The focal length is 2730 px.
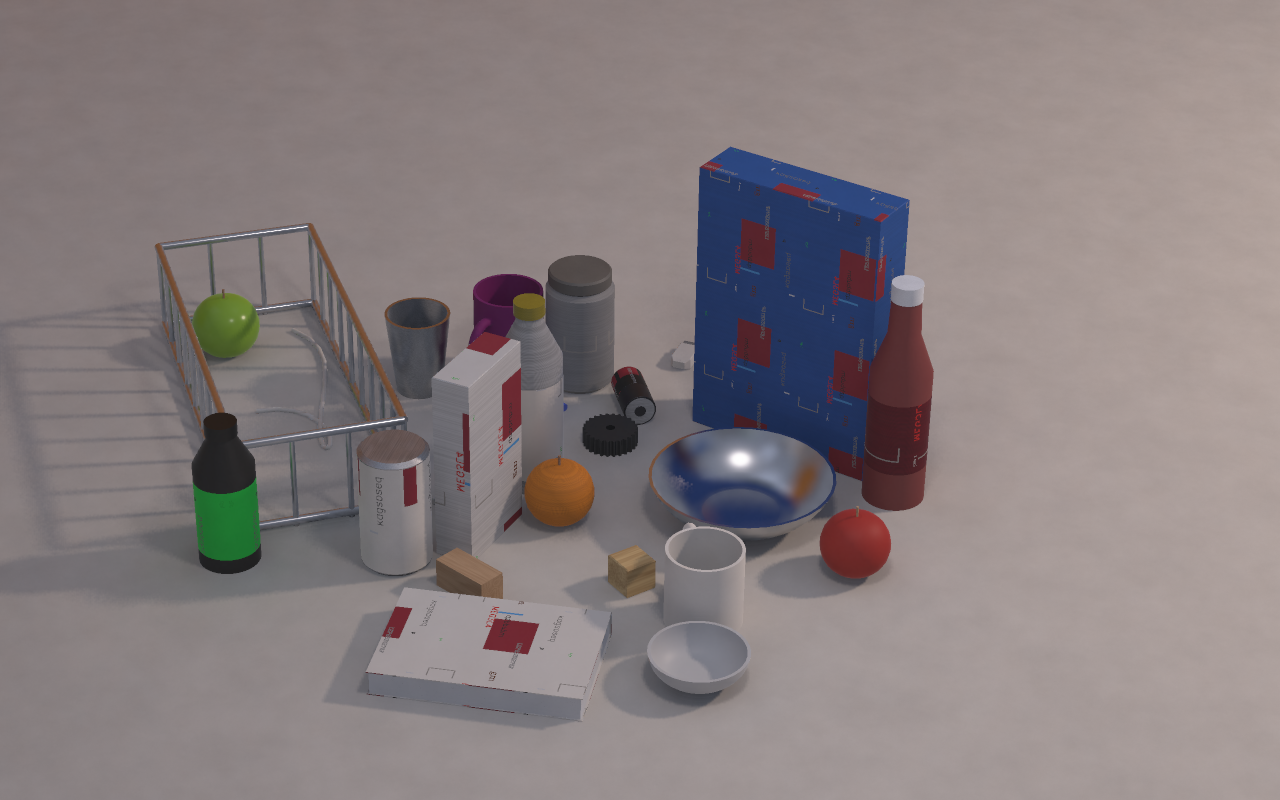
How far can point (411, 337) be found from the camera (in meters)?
2.722

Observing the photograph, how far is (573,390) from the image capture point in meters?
2.774

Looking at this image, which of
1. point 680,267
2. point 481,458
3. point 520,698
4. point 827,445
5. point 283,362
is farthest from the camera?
point 680,267

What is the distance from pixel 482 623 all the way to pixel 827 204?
50.7 centimetres

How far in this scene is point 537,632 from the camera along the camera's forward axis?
7.829ft

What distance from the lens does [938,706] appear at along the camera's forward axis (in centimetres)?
234.3

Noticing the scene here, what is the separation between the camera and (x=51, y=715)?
2.315 meters

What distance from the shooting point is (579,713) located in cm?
231.6

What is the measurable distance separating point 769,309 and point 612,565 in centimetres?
31.4

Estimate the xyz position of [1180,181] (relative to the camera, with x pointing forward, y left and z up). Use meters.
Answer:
(3.220, -0.637, 0.258)

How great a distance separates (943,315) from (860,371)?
369 mm

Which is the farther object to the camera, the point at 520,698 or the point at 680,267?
the point at 680,267

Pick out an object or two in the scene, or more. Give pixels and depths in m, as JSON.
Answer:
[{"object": "block", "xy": [468, 575], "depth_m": 2.452}, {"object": "cup", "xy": [417, 343], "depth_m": 2.726}]

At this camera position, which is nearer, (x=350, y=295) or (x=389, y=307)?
(x=389, y=307)

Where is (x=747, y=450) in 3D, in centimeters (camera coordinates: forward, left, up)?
(264.6, -10.4, -4.9)

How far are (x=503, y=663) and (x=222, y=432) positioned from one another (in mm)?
335

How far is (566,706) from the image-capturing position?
231.4 centimetres

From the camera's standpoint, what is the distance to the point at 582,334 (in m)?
2.739
